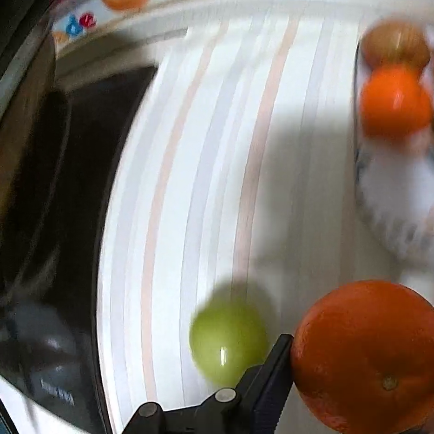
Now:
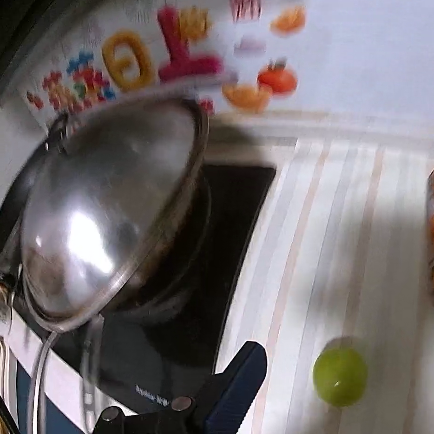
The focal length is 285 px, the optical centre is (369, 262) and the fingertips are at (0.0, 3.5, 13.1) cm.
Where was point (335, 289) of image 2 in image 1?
[220, 208]
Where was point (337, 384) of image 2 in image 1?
[221, 349]
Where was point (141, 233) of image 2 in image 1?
out of view
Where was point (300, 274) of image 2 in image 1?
[175, 191]
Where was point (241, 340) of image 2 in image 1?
[114, 293]
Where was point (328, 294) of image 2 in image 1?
[210, 217]
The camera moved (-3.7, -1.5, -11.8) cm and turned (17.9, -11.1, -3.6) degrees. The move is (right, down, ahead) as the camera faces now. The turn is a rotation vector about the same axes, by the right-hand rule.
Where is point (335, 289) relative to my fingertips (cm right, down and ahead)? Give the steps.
Same point in image 1: (220, 208)
Lens distortion: too large to triangulate
Estimated depth ≈ 35.6 cm
Right of the camera = (x - centre x) * depth / focal length = (335 - 369) * 35.6 / 285 = -4.2 cm
Down from the camera = (y - centre y) * depth / focal length = (289 - 262) * 35.6 / 285 = 3.4 cm
Offset = (right, down, depth) - fingertips = (-4.2, 3.4, 35.6) - (0.0, 3.5, 13.1) = (-4.2, -0.1, 22.5) cm
Between the fingers? no
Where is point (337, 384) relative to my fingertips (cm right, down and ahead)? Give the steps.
Same point in image 1: (221, 349)
Lens distortion: too large to triangulate
Estimated depth ≈ 26.4 cm
Right of the camera ≈ -3.2 cm
Down from the camera ≈ 12.0 cm
Offset = (right, down, depth) - fingertips = (-3.2, 12.0, 26.4) - (0.0, 3.5, 13.1) = (-3.2, 8.5, 13.3) cm
Between the fingers? no
